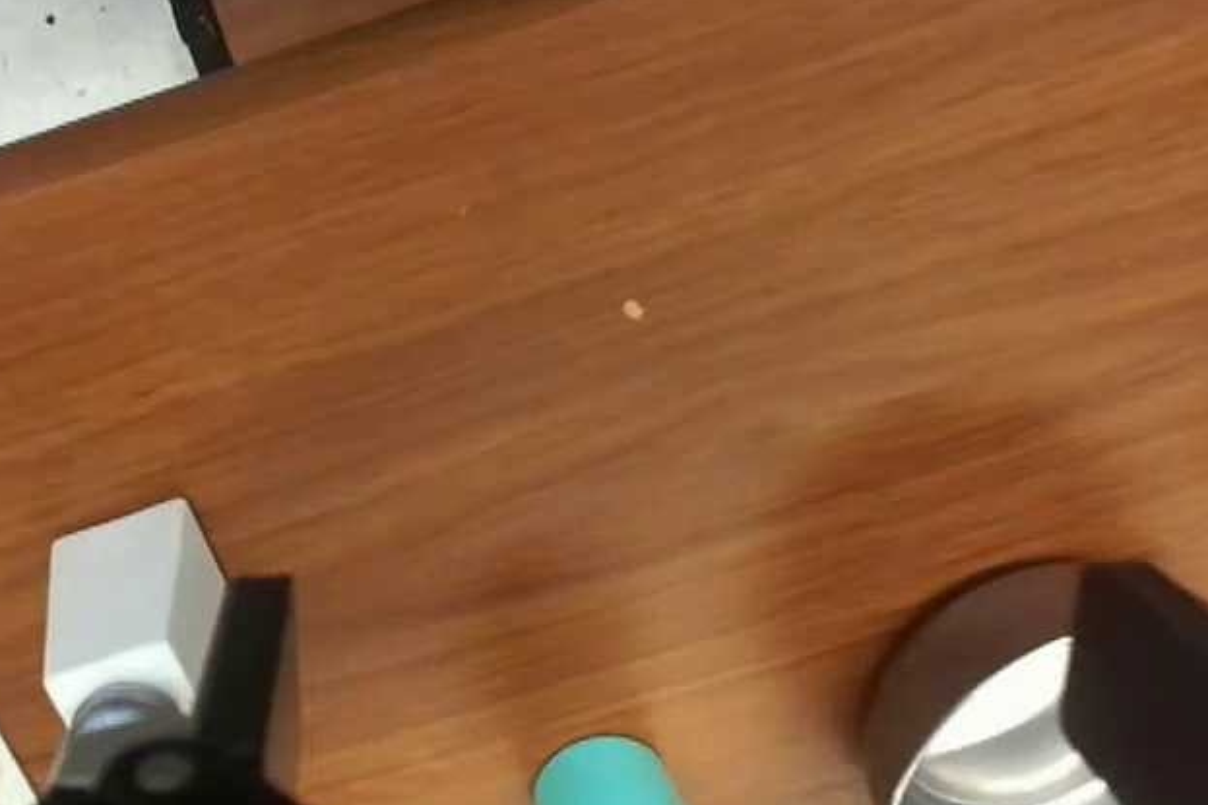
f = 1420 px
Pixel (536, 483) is 0.0in above the table.
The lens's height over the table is 12.4in.
